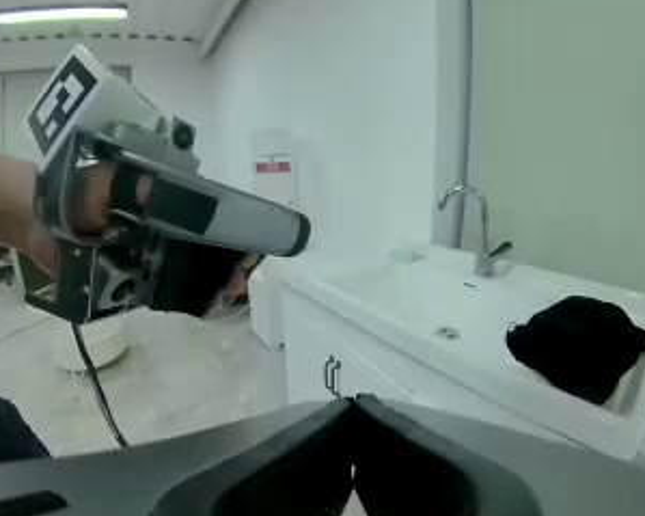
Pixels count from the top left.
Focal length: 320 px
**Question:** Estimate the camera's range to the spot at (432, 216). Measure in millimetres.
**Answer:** The spot at (432, 216) sits about 1091 millimetres away.

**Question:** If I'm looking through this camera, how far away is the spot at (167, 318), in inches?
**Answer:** Estimated at 92.0 inches.

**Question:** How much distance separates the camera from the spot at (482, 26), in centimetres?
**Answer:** It's roughly 90.6 centimetres from the lens.

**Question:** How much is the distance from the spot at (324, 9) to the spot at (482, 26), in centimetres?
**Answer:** Best guess: 93.8 centimetres.

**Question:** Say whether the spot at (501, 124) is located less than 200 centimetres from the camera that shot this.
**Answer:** Yep

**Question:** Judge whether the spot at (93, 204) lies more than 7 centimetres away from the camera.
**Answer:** Yep

